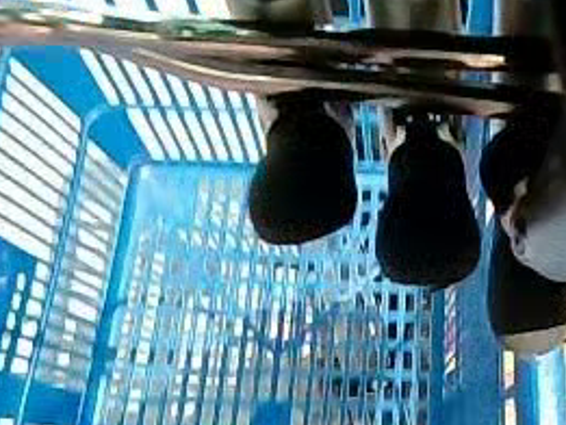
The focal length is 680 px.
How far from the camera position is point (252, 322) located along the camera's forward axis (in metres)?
0.422

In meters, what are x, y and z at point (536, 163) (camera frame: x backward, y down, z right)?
(-0.108, -0.008, 0.042)

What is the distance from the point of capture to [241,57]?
11.3 cm

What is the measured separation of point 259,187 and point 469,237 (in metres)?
0.038

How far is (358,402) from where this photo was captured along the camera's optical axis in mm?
391

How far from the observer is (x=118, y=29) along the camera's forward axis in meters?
0.114

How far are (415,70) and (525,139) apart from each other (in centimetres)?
2.3

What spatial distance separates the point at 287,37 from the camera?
0.110 metres

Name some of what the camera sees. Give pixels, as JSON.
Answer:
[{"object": "wire handle", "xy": [44, 27]}]

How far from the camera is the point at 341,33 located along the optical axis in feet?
0.367

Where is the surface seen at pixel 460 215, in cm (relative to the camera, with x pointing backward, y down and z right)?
(-12.0, 0.0, 3.2)

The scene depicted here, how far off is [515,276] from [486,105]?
31 millimetres

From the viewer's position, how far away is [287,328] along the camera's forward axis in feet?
1.370

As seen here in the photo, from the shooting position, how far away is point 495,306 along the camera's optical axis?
0.126 m
